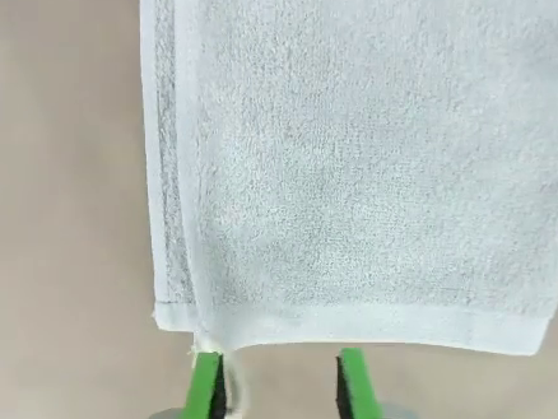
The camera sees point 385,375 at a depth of 21 cm.
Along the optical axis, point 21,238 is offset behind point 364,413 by 8 cm.
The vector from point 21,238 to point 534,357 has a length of 26 cm.
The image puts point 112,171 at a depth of 18 cm.
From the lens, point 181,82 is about 17 cm away.
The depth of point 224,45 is 17 cm.
